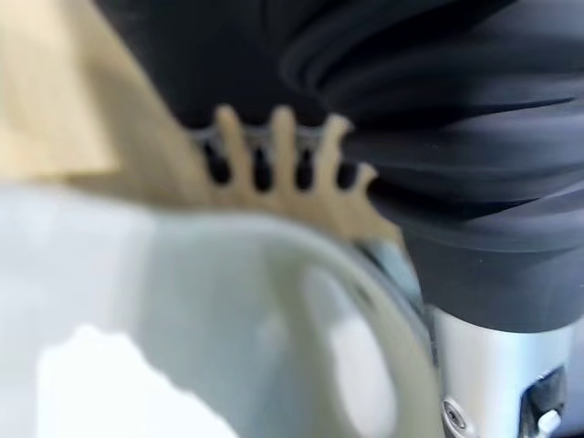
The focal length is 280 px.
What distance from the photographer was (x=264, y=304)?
0.179m

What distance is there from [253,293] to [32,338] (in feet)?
0.350

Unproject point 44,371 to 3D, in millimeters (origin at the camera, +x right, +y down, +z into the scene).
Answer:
(-119, 64, 133)

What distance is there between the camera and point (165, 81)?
0.303 ft

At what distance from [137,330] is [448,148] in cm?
15.8

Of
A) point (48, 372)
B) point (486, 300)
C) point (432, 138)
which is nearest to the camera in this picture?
point (432, 138)

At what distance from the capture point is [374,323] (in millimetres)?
172

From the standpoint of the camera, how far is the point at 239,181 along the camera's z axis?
26.0 centimetres

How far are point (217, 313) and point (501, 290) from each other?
13.3 cm

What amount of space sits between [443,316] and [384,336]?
7.4cm

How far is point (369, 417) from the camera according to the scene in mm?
175

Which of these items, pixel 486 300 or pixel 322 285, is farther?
pixel 322 285

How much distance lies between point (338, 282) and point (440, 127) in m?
0.116

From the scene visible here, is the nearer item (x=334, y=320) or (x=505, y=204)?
(x=505, y=204)

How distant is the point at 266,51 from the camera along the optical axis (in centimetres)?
7.5

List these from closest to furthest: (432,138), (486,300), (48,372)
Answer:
(432,138) → (486,300) → (48,372)

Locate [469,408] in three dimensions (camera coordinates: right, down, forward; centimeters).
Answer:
(6.8, 6.9, 11.4)

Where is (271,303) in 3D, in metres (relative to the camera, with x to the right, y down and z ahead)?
(-0.017, 0.043, 0.180)

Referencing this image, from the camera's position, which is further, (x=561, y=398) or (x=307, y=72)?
(x=561, y=398)

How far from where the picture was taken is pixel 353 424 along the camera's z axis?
6.85 inches

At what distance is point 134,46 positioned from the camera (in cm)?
8.1

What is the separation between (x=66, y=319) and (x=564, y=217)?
197 mm

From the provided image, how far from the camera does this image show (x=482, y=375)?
105mm
